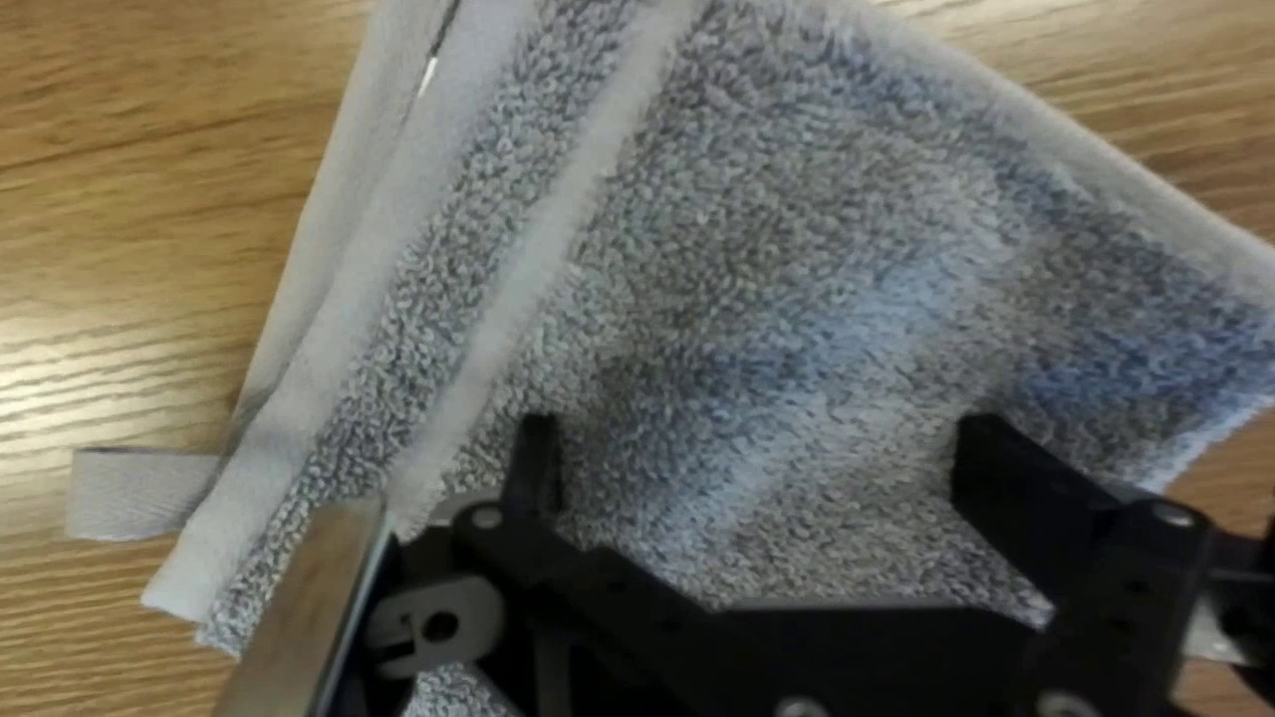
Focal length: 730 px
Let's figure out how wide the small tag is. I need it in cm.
2.2 centimeters
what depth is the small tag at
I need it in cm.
17.1 centimeters
